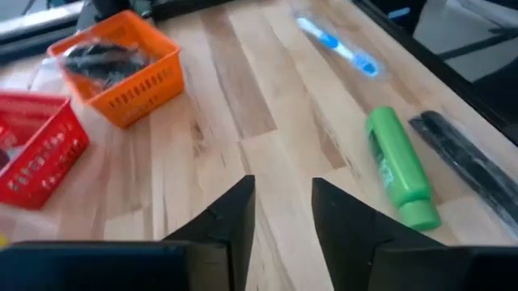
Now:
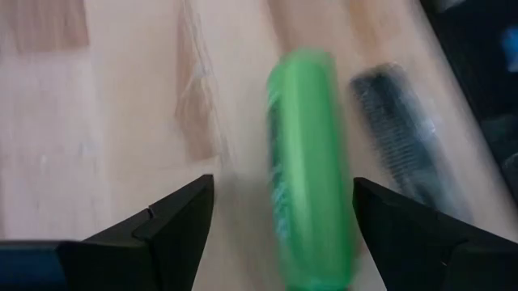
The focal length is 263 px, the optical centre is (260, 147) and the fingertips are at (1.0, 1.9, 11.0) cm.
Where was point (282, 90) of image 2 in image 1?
[374, 124]
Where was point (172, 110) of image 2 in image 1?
[319, 148]
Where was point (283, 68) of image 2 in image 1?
[370, 115]
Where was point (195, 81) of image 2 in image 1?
[326, 135]
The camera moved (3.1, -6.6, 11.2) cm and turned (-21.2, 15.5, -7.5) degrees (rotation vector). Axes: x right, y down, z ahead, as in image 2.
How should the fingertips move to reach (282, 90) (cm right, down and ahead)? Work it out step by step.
Match in image 1: (374, 124)
Lens distortion: small
With the camera's turn undone = (374, 124) rotated by (21.2, -15.5, 7.5) degrees = (311, 35)
Shift in y = 35 - 90 = -55 px
Pixels from centre = 35 - 147 = -112 px
Depth = (focal length * move down - pixels from centre * move ahead) / shift = (263 * (-6.6) - (-112) * 11.2) / (-55) = (-1735.8 - (-1254.4)) / (-55) = -481.4 / (-55) = 8.8 cm
Right of the camera = (x - centre x) * depth / focal length = (282 - 260) * 8.8 / 263 = 0.7 cm
Down from the camera = (y - centre y) * depth / focal length = (90 - 147) * 8.8 / 263 = -1.9 cm
Offset = (right, down, depth) - fingertips = (0.7, -1.9, 8.8) - (1.0, 1.9, 11.0) = (-0.3, -3.8, -2.2) cm
Between the fingers? no
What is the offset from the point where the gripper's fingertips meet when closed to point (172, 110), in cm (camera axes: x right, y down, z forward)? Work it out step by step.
Match in image 1: (319, 148)
Lens distortion: small
With the camera's turn undone = (319, 148) rotated by (21.2, -15.5, 7.5) degrees = (254, 51)
Shift in x = 254 - 172 = 82 px
Pixels from centre = 254 - 260 = -6 px
Depth = (focal length * move right - pixels from centre * move ahead) / shift = (263 * 3.1 - (-6) * 11.2) / 82 = (815.3 - (-67.2)) / 82 = 882.5 / 82 = 10.8 cm
Right of the camera = (x - centre x) * depth / focal length = (172 - 260) * 10.8 / 263 = -3.6 cm
Down from the camera = (y - centre y) * depth / focal length = (110 - 147) * 10.8 / 263 = -1.5 cm
Offset = (right, down, depth) - fingertips = (-3.6, -1.5, 10.8) - (1.0, 1.9, 11.0) = (-4.6, -3.4, -0.2) cm
Between the fingers? no
